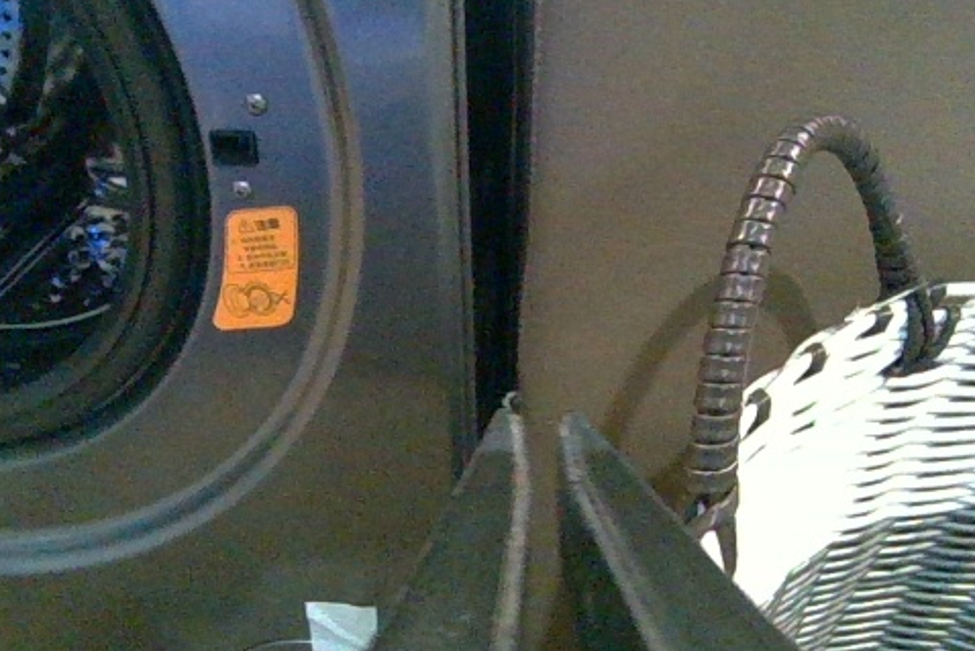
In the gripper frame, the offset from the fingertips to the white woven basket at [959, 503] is 21.6 cm to the right, 20.5 cm down and 17.6 cm forward.
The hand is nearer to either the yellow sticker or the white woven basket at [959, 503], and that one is the yellow sticker.
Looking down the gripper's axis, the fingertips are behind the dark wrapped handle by 9.3 cm.
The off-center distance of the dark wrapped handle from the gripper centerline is 6.7 cm to the right.
